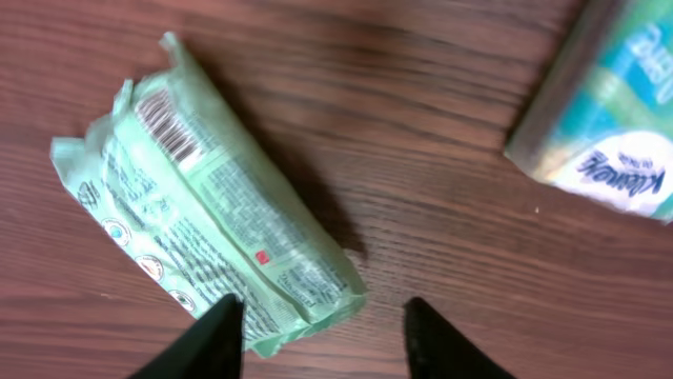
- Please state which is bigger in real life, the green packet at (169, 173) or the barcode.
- The green packet
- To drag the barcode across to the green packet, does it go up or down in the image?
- Down
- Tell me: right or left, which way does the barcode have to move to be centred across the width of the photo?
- Right
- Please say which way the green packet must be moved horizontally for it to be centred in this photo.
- Right
